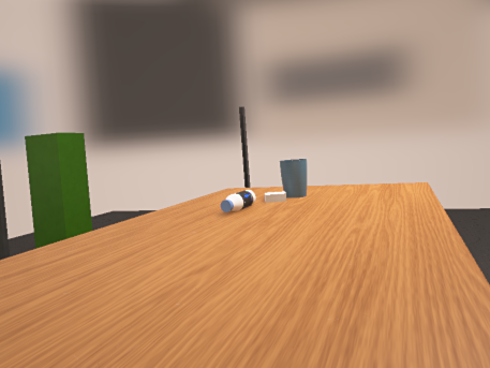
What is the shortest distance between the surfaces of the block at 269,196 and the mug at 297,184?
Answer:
2.0 centimeters
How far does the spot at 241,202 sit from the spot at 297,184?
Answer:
24.0 centimeters
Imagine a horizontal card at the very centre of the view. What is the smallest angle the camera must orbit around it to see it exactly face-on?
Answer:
84°
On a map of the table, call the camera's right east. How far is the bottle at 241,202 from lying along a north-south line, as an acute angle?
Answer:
25°
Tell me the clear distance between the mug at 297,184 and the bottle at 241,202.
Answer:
14.4 centimeters
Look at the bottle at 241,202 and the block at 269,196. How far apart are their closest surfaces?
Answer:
5.6 centimeters
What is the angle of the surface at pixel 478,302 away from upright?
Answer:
90°
